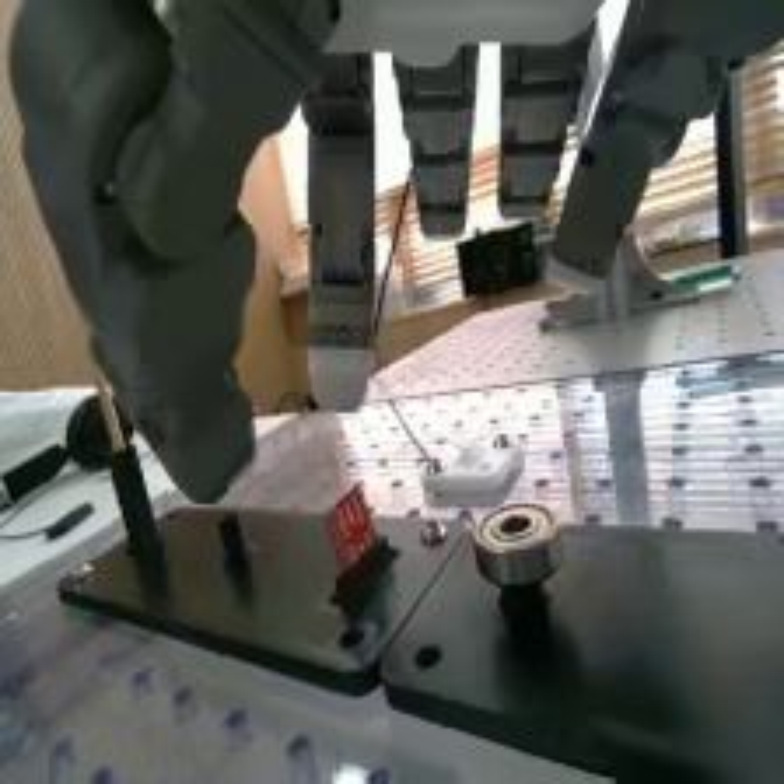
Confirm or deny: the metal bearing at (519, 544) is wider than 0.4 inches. Yes.
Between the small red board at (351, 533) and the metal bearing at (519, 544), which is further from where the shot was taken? The small red board.
